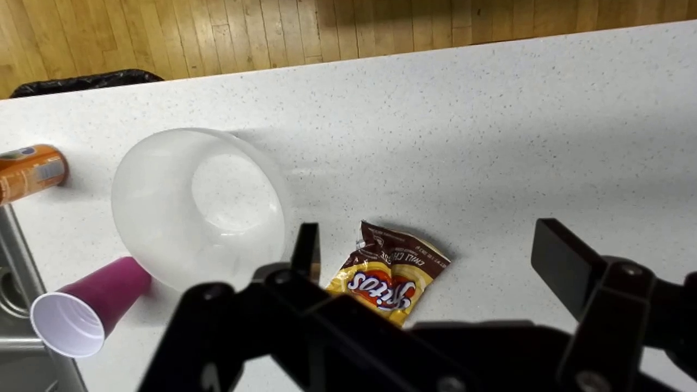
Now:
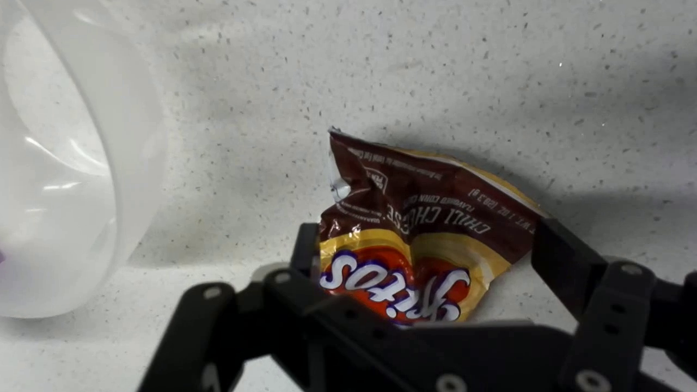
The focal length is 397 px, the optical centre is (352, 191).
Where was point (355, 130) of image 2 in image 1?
[367, 217]
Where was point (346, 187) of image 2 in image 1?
[363, 242]
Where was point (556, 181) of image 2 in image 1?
[452, 243]
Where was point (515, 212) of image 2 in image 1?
[434, 256]
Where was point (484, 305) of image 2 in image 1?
[421, 299]
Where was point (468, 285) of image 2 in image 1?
[414, 289]
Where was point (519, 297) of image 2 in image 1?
[438, 296]
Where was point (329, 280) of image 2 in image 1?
[352, 285]
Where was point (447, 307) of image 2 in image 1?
[405, 300]
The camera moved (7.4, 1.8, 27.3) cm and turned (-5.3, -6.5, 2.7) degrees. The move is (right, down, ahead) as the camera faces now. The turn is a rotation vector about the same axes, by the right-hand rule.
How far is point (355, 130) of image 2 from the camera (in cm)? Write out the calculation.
In image 1: (367, 217)
Lens distortion: small
Corrected for the turn = (367, 217) rotated by (5.3, 6.5, -2.7) degrees = (413, 178)
Shift in x = 413 - 355 = 58 px
Pixels from centre = 413 - 352 = 61 px
Depth = (focal length · move right - pixels from centre · move ahead) / shift = (397 · 7.4 - 61 · 27.3) / 58 = (2937.8 - 1665.3) / 58 = 1272.5 / 58 = 21.9 cm
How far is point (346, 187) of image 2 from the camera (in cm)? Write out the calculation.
In image 1: (363, 242)
Lens distortion: small
Corrected for the turn = (363, 242) rotated by (5.3, 6.5, -2.7) degrees = (410, 204)
Shift in x = 410 - 346 = 64 px
Pixels from centre = 410 - 352 = 58 px
Depth = (focal length · move right - pixels from centre · move ahead) / shift = (397 · 7.4 - 58 · 27.3) / 64 = (2937.8 - 1583.4) / 64 = 1354.4 / 64 = 21.2 cm
